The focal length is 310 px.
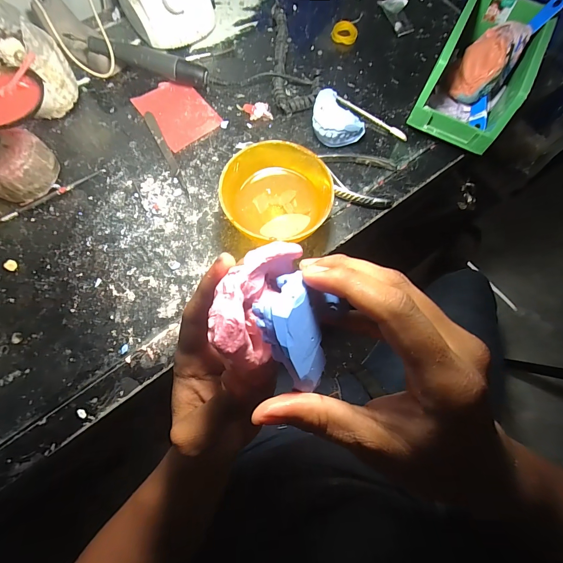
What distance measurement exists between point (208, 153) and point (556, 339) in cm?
133.3

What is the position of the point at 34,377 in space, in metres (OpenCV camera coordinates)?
(-0.241, 0.093, 0.322)

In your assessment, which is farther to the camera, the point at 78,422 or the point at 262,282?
the point at 78,422

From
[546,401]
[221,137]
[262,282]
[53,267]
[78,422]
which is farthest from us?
[546,401]

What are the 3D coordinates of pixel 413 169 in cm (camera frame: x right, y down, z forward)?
(16.7, -14.2, 38.1)

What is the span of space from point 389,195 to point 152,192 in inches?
11.27

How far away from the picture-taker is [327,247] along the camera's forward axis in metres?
0.357

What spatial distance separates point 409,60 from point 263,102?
0.224m

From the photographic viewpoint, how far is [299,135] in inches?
15.54

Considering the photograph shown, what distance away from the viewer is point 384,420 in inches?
6.40

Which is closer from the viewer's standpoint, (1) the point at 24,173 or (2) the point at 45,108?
(1) the point at 24,173

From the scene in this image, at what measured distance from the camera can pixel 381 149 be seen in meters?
0.389

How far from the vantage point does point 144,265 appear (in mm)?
351

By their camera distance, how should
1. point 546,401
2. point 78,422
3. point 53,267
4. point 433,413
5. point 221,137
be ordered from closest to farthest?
point 433,413 < point 78,422 < point 53,267 < point 221,137 < point 546,401

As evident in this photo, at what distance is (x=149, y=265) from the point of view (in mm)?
351

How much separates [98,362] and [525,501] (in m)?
0.366

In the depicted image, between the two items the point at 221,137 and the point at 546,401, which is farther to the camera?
the point at 546,401

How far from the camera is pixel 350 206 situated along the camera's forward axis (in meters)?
0.372

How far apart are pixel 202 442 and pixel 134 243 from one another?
9.44 inches

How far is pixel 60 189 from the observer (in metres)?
0.373

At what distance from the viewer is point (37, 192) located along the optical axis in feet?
1.187

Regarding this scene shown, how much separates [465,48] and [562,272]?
103.1 cm

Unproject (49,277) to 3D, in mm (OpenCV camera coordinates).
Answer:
(-249, -5, 347)
